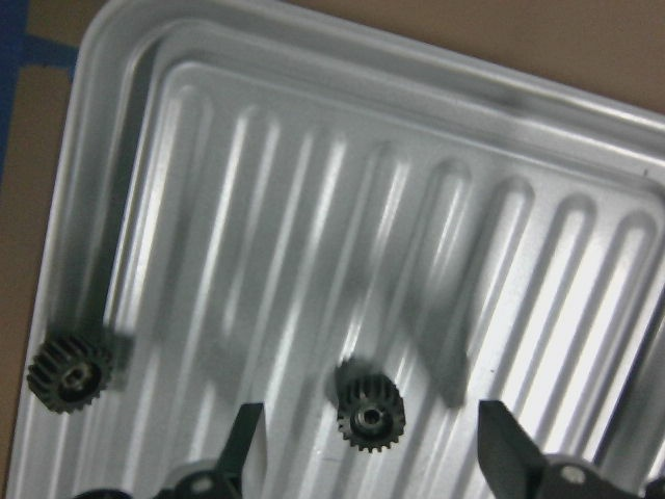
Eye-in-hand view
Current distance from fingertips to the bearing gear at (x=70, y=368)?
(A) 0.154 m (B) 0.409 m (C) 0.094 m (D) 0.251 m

C

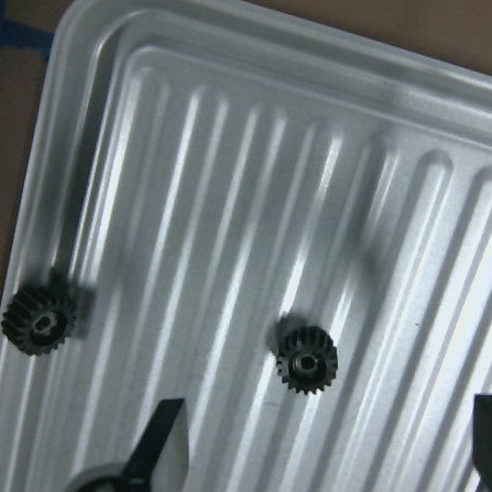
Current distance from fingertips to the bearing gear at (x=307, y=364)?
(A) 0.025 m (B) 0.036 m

A

